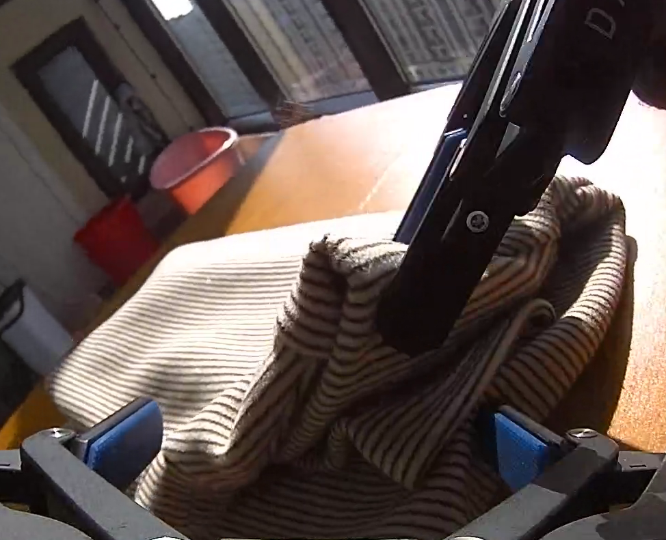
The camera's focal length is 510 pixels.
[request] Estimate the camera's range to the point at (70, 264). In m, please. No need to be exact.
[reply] 2.2 m
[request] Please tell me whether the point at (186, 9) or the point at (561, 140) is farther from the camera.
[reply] The point at (186, 9)
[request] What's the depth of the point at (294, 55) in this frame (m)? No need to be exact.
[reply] 1.8 m
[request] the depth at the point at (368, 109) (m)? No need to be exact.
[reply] 0.5 m
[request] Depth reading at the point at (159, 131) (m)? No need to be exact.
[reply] 2.4 m
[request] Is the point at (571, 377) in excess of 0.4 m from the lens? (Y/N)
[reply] N
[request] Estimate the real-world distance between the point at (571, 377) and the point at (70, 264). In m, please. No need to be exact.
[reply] 2.4 m
